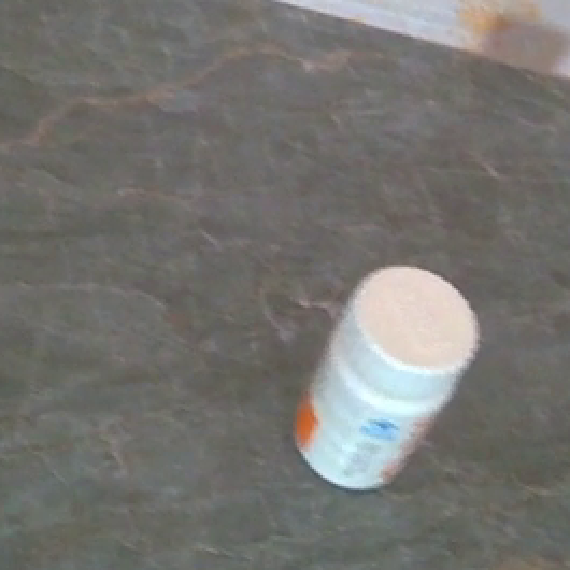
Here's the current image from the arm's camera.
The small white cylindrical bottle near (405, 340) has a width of 4.0cm.
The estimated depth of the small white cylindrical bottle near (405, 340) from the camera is 26.1cm.
